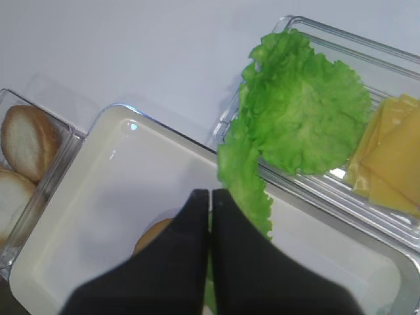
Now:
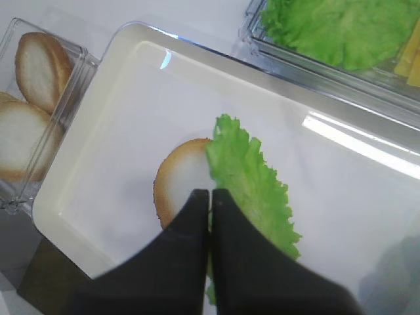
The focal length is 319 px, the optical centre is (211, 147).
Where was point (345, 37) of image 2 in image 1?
[303, 144]
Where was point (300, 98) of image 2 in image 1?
[266, 187]
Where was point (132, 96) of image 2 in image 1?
[114, 168]
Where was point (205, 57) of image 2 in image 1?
[184, 141]
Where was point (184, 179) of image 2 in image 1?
hidden
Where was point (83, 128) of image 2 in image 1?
[64, 196]
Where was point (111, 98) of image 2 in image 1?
[94, 168]
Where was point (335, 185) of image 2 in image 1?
hidden
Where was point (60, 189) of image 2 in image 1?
[39, 255]
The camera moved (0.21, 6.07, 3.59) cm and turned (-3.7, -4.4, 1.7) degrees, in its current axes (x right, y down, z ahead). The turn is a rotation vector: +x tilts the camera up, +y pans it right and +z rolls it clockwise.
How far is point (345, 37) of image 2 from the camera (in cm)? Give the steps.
Match in image 1: (303, 144)
Lens distortion: small
With the camera's turn undone = (303, 144) rotated by (3.7, 4.4, -1.7) degrees = (330, 120)
Shift in y = 120 - 37 = 83 px
Pixels from centre = 120 - 147 = -27 px
Depth = (focal length * move down - pixels from centre * move ahead) / shift = (319 * 6.07 - (-27) * 3.59) / 83 = (1936.33 - (-96.93)) / 83 = 2033.26 / 83 = 24.5 cm
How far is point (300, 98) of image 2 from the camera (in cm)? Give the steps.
Match in image 1: (266, 187)
Lens distortion: small
With the camera's turn undone = (266, 187) rotated by (3.7, 4.4, -1.7) degrees = (292, 165)
Shift in y = 165 - 98 = 67 px
Pixels from centre = 165 - 147 = 18 px
Depth = (focal length * move down - pixels from centre * move ahead) / shift = (319 * 6.07 - 18 * 3.59) / 67 = (1936.33 - 64.62) / 67 = 1871.71 / 67 = 27.9 cm
